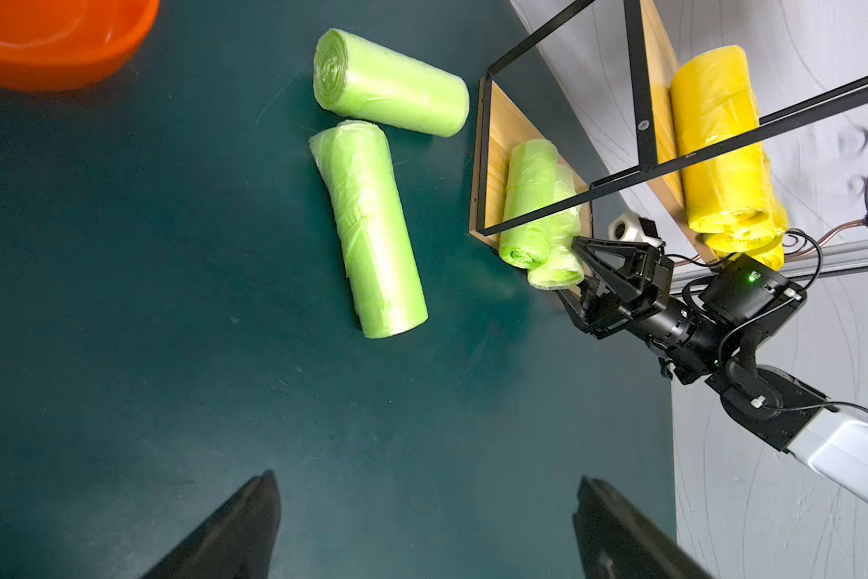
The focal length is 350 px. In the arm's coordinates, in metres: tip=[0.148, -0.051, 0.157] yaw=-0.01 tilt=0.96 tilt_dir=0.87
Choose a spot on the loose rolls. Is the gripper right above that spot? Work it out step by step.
Loose rolls: pixel (368, 232)
Where the gripper would land: (256, 437)
Error right in the image ≈ 0.050 m
Error up in the image ≈ 0.124 m
Image right, in the arm's axes = (cos(yaw), sin(yaw)) = (cos(-0.01), sin(-0.01)) = (1.000, -0.010)
Image up, in the arm's axes = (-sin(yaw), cos(yaw)) = (0.010, 1.000)
Move = error right · image right + error up · image up = 0.050 · (1.000, -0.010) + 0.124 · (0.010, 1.000) = (0.051, 0.123) m
Target = tip + move = (0.148, -0.051) + (0.051, 0.123) = (0.199, 0.072) m
Distance to move = √(0.051² + 0.123²) = 0.133 m
Lined up (within 0.02 m)? 0.133 ≥ 0.02, so no
